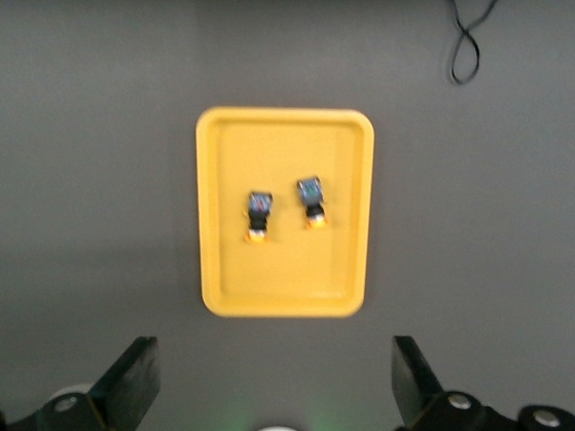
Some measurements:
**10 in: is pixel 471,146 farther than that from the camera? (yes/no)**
Yes

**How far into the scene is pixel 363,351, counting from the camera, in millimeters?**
719 mm

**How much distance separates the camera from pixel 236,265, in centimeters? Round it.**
67 cm

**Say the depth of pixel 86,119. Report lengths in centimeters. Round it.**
62 cm

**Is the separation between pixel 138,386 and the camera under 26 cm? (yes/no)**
Yes

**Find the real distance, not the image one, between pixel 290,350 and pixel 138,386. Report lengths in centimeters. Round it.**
61 cm

